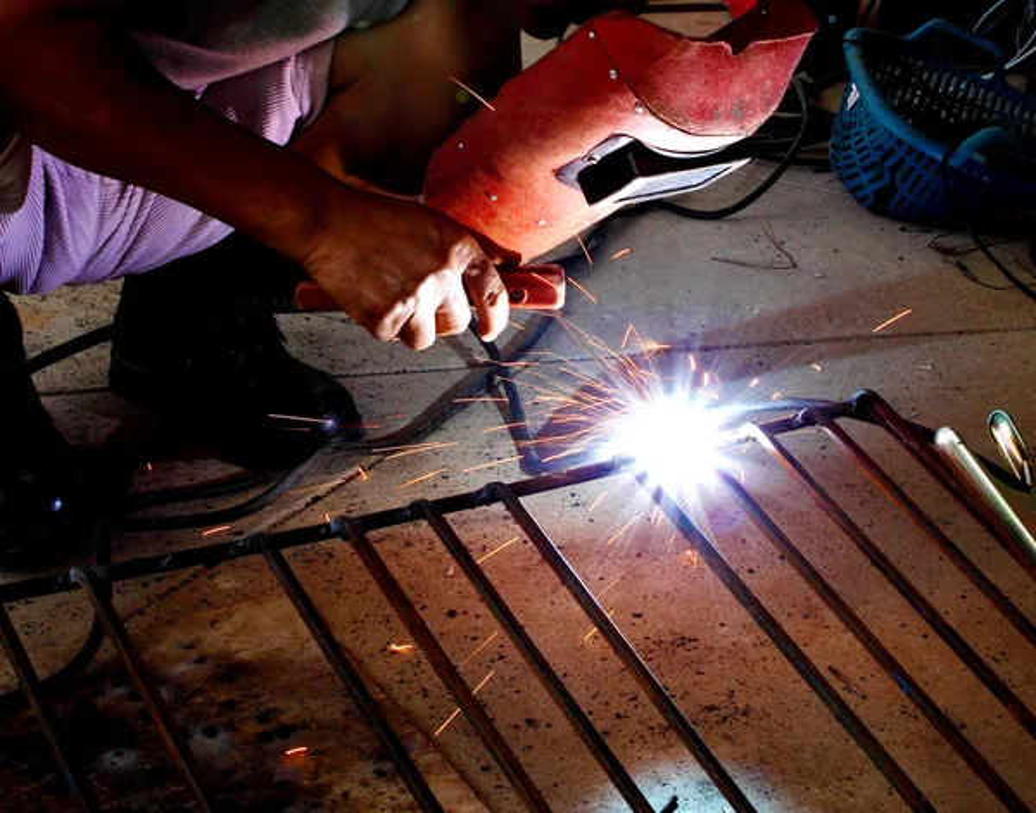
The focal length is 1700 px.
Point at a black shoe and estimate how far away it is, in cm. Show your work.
Position in the image: (225, 359)
Edge pixels: (132, 277), (322, 446)
Apparent span = √((322 - 132)² + (446 - 277)²) = 254 px
True span ≈ 21.0 cm
Depth = focal length · true span / apparent span = 1700 · 21.0 / 254 = 140.6 cm
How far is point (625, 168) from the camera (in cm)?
109.8
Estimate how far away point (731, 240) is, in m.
1.809
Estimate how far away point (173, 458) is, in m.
1.414
